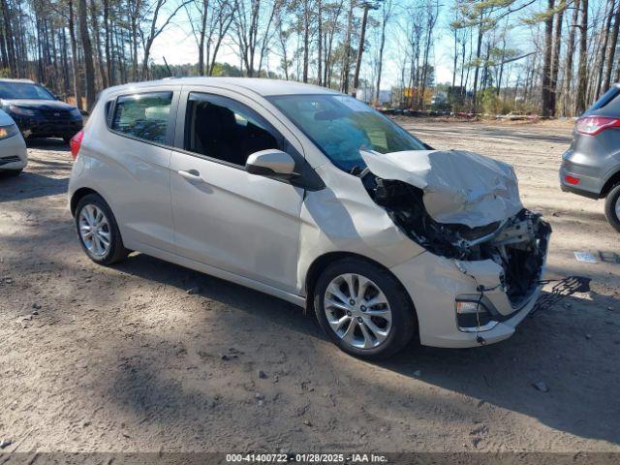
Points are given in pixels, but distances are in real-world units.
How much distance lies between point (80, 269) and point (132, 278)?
594 mm

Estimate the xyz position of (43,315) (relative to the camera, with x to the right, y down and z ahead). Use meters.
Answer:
(-2.09, 0.65, 4.16)

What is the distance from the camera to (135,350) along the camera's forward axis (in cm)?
366

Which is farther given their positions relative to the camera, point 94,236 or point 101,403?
point 94,236

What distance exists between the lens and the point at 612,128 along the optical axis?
6.24 meters

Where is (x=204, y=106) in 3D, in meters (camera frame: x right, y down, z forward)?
(-0.84, -1.01, 4.24)

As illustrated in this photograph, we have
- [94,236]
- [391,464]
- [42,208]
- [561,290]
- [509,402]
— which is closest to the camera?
[391,464]

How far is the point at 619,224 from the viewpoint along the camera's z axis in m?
6.50

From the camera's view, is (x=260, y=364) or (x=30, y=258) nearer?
(x=260, y=364)

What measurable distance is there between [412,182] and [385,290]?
69 cm

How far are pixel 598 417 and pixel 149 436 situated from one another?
2488 millimetres

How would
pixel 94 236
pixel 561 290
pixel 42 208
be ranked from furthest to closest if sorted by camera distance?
pixel 42 208, pixel 94 236, pixel 561 290

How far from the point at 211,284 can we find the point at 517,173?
7955 millimetres

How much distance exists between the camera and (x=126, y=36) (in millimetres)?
48219

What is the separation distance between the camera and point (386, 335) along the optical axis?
11.1 feet

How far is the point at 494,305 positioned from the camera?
10.6ft

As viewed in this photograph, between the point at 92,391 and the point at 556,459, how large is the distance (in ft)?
8.53

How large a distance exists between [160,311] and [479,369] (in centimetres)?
245

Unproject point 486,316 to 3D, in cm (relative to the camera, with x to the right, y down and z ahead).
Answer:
(107, 51, 323)

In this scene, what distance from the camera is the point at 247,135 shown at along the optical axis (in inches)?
157

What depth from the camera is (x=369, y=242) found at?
3.28 meters

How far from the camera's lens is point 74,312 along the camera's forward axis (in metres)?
4.23

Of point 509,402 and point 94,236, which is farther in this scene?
point 94,236
